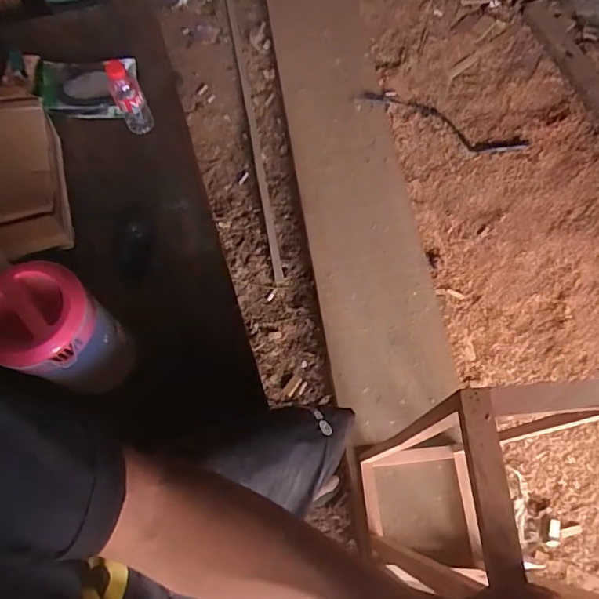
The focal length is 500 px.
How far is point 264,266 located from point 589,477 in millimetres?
888

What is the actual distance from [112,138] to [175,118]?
132 millimetres

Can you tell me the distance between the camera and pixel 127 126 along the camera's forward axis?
39.46 inches

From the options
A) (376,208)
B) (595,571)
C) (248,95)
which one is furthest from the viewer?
(248,95)

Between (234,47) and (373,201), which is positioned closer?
(373,201)

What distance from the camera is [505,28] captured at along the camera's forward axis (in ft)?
5.431

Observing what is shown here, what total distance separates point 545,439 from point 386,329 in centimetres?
42.2

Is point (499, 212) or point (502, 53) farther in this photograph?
point (502, 53)

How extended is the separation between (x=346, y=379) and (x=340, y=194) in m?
0.508

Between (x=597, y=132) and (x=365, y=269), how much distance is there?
0.797m

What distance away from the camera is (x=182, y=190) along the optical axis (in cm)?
93.2

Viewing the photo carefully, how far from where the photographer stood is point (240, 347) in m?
0.732

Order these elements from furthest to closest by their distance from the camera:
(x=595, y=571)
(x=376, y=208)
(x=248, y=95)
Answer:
(x=248, y=95) > (x=376, y=208) > (x=595, y=571)

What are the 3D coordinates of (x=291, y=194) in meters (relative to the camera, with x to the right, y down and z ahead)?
(-0.023, -0.289, 1.371)

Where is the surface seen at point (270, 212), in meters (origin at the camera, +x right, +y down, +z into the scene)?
(-0.077, -0.237, 1.346)

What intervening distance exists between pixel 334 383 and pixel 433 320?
0.932 feet

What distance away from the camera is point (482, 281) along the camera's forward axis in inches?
49.03

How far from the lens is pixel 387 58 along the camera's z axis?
64.87 inches

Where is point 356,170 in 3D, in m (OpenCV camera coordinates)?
(0.156, -0.354, 1.363)

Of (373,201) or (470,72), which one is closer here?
(373,201)

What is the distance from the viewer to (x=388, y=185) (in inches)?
53.15

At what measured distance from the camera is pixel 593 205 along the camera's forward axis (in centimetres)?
129.2

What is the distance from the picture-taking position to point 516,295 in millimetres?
1228
